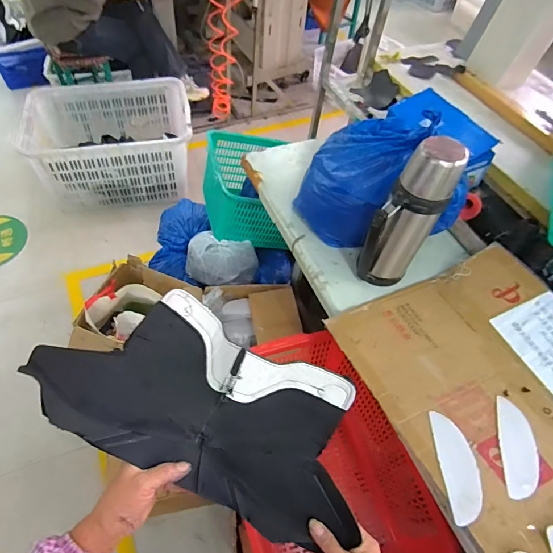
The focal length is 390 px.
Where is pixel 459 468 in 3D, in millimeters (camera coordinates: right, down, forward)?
(322, 346, 700)

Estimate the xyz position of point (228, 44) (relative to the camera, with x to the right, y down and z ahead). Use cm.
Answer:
(-29.3, -129.3, 234.7)

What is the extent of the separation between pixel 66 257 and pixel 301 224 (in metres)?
1.404

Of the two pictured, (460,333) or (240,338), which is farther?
(240,338)

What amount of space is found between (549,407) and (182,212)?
1.393 metres

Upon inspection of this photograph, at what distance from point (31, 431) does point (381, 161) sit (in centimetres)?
148.0

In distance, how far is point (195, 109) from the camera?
264.2 centimetres

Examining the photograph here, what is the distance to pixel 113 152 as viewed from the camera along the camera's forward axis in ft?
6.127

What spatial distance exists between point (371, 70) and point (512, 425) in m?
1.329

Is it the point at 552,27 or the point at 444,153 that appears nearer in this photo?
the point at 444,153

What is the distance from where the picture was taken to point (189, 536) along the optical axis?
114.0 cm

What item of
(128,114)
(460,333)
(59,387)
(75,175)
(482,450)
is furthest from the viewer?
(128,114)

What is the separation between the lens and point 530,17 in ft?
4.595

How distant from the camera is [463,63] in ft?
5.270

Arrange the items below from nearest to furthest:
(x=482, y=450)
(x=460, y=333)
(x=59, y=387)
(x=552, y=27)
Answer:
(x=59, y=387) → (x=482, y=450) → (x=460, y=333) → (x=552, y=27)

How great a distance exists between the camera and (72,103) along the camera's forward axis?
213.7 centimetres

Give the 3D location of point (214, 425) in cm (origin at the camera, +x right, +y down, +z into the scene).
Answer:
(-7.7, 18.3, 44.7)

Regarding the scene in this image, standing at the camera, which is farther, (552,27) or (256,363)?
(552,27)

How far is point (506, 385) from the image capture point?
0.839 metres

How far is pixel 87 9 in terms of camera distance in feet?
6.508

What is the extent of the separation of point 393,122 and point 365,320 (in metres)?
0.481

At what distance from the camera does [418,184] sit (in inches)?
31.24

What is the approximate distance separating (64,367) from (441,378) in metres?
0.723
